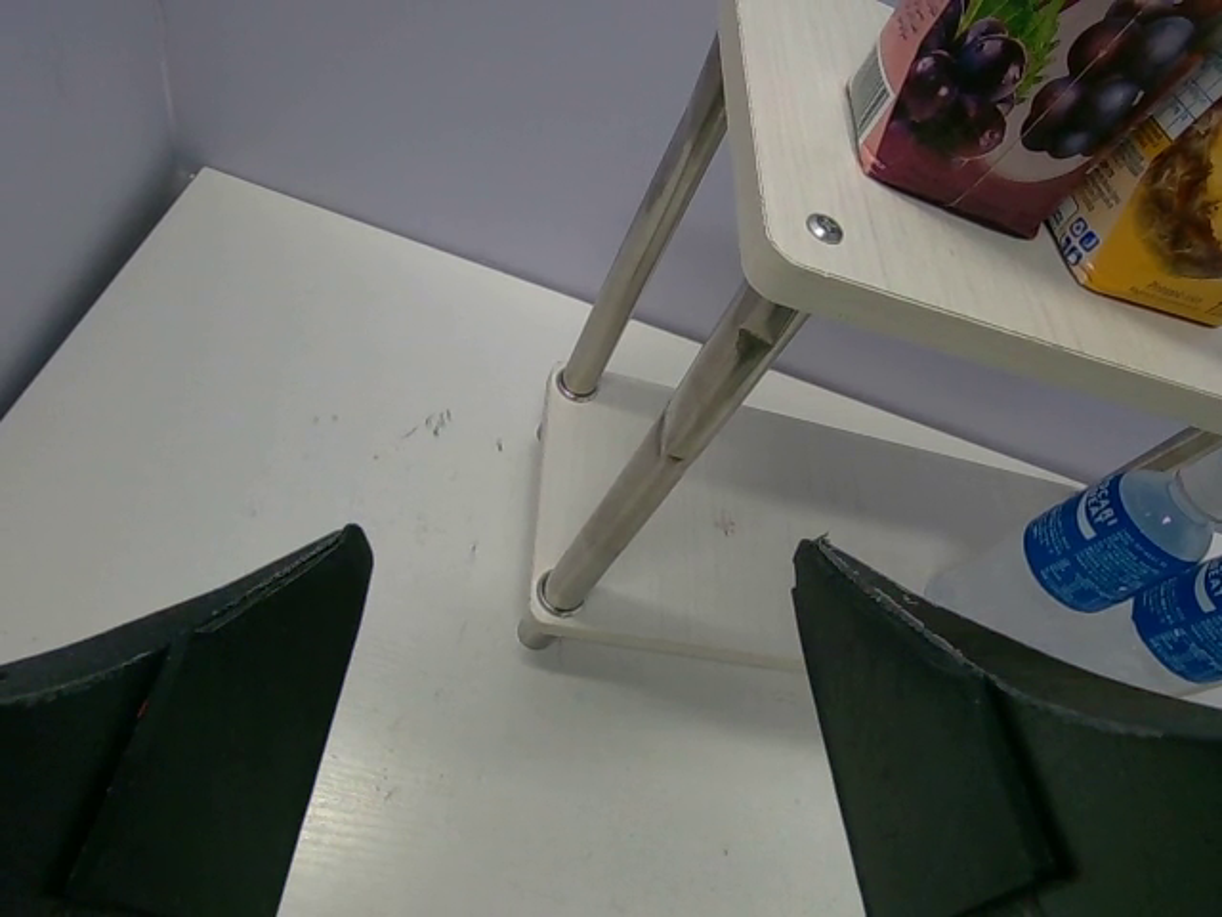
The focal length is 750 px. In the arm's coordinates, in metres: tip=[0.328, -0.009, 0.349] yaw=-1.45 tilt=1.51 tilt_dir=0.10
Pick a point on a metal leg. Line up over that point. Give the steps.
Metal leg: pixel (701, 128)
Where the gripper would land: (394, 828)
Error right in the image ≈ 0.069 m
Error up in the image ≈ 0.274 m
Image right, in the arm's axes = (cos(yaw), sin(yaw)) = (cos(-1.45), sin(-1.45)) = (0.121, -0.993)
Image up, in the arm's axes = (-sin(yaw), cos(yaw)) = (0.993, 0.121)
Move = error right · image right + error up · image up = 0.069 · (0.121, -0.993) + 0.274 · (0.993, 0.121) = (0.280, -0.035) m
New position = tip + move = (0.328, -0.009) + (0.280, -0.035) = (0.608, -0.044) m
Length of the move = √(0.280² + (-0.035)²) = 0.282 m
Lined up before the move (within 0.02 m)? 0.282 ≥ 0.02, so no
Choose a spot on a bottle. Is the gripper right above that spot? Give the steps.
Bottle: pixel (1135, 530)
Where the gripper would land: (394, 828)
Error right in the image ≈ 0.340 m
Error up in the image ≈ 0.132 m
Image right, in the arm's axes = (cos(yaw), sin(yaw)) = (cos(-1.45), sin(-1.45)) = (0.121, -0.993)
Image up, in the arm's axes = (-sin(yaw), cos(yaw)) = (0.993, 0.121)
Move = error right · image right + error up · image up = 0.340 · (0.121, -0.993) + 0.132 · (0.993, 0.121) = (0.172, -0.322) m
New position = tip + move = (0.328, -0.009) + (0.172, -0.322) = (0.500, -0.331) m
Length of the move = √(0.172² + (-0.322)²) = 0.365 m
Lined up (within 0.02 m)? 0.365 ≥ 0.02, so no
